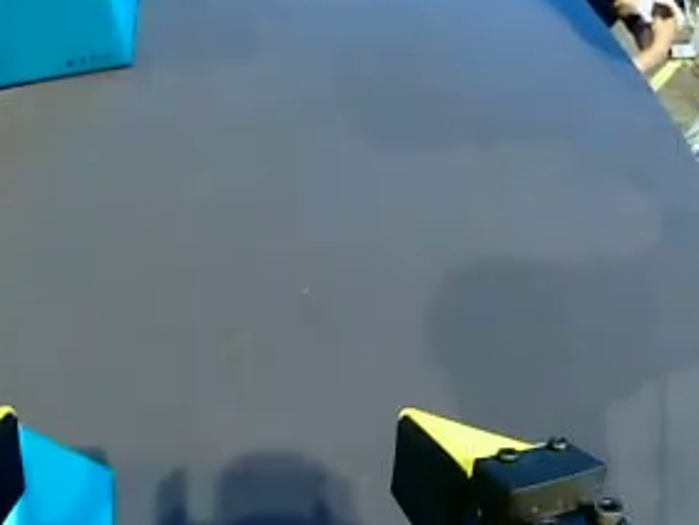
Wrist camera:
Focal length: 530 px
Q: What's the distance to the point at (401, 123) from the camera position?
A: 19.5 inches
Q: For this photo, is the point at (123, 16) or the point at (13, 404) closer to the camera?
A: the point at (13, 404)
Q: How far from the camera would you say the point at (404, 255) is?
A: 16.7 inches
